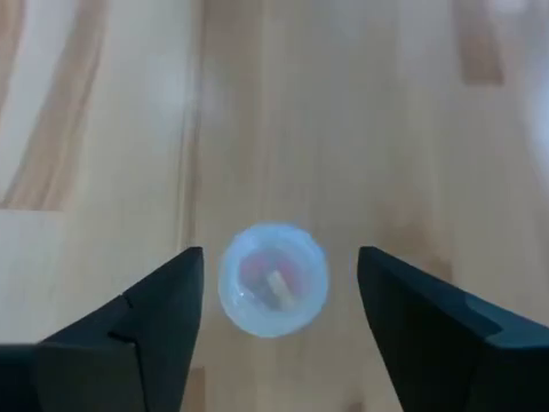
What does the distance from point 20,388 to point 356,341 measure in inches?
5.67

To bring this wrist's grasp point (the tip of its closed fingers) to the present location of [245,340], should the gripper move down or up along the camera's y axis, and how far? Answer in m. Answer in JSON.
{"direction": "down", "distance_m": 0.038}

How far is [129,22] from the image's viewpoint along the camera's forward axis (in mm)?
200

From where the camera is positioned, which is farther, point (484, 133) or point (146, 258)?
point (484, 133)

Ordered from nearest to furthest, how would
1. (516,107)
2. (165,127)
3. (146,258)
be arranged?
(146,258) < (165,127) < (516,107)

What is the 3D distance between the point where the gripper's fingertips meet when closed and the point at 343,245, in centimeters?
6.8

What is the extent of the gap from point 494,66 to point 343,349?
0.567 feet

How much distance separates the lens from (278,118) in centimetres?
18.9

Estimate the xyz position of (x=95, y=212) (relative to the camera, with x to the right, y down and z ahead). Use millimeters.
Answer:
(-82, 3, 166)

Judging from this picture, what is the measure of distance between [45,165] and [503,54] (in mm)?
250

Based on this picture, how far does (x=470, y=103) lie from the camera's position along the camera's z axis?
0.661ft

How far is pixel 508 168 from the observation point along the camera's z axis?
0.191m

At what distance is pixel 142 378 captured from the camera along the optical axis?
60 millimetres

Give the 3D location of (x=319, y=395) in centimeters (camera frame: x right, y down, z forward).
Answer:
(1.8, 7.7, 15.2)

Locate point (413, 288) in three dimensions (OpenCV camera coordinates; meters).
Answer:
(0.029, 0.017, 0.079)

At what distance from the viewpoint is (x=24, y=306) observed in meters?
0.151

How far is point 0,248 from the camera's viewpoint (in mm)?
157

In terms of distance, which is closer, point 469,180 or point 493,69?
point 469,180

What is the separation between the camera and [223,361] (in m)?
0.152

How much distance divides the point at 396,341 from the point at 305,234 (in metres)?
0.089

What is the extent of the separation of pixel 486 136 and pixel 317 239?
0.106m

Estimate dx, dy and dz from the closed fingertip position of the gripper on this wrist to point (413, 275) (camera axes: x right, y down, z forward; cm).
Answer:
(2.7, -0.3, -2.4)

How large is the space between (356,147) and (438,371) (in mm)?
131

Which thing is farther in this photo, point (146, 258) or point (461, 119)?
point (461, 119)

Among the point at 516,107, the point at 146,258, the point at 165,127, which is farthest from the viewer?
the point at 516,107

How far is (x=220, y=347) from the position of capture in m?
0.154

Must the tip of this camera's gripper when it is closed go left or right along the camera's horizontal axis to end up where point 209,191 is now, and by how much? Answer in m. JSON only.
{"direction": "left", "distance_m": 0.035}
